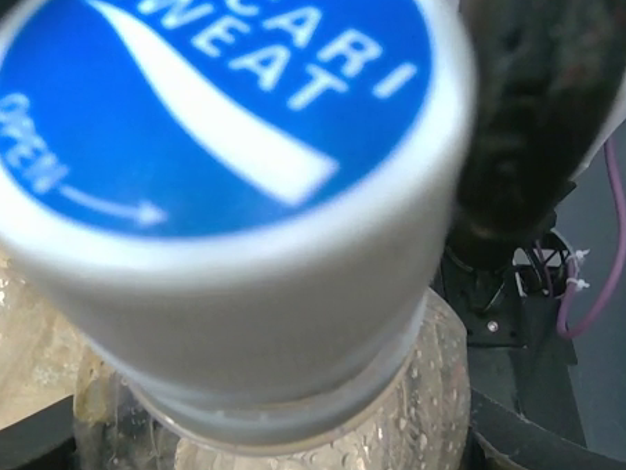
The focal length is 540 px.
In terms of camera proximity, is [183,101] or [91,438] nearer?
[183,101]

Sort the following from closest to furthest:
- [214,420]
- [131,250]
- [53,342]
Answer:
[131,250] → [214,420] → [53,342]

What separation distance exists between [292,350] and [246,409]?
14 mm

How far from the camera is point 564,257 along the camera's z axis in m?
0.526

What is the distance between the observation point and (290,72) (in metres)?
0.044

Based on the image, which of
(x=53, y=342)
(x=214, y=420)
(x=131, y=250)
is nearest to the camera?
(x=131, y=250)

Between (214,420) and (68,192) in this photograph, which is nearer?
(68,192)

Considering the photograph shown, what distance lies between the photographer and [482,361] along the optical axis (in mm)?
455

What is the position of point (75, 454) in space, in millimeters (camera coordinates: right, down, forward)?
(-35, 32, 78)

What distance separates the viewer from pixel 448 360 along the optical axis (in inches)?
3.25

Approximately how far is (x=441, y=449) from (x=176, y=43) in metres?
0.064

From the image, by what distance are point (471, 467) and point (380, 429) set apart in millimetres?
16

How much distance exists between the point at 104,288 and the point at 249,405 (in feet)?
0.080

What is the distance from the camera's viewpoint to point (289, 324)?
0.145ft

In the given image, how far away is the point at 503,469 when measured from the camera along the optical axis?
0.064m

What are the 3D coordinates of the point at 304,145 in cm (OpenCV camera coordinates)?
(-0.1, -0.7, 4.2)

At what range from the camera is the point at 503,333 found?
0.470 meters

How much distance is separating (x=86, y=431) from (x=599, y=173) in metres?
0.650

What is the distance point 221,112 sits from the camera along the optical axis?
0.141 ft

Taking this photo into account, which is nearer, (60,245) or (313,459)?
(60,245)

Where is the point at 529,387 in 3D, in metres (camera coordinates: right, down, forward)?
(0.183, 0.129, 0.445)

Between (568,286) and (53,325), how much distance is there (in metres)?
0.462

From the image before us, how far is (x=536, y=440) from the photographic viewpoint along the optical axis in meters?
0.078
